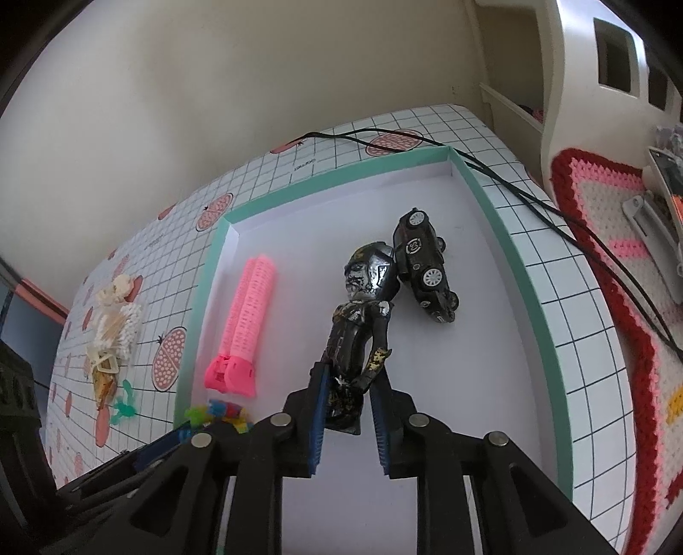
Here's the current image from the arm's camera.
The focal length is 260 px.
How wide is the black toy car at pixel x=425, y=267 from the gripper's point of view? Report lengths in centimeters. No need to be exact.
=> 3 cm
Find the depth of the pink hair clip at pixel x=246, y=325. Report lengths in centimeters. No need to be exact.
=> 17 cm
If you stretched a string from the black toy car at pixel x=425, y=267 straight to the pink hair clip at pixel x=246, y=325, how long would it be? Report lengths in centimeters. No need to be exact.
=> 12 cm
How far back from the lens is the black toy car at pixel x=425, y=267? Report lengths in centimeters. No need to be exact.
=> 13 cm
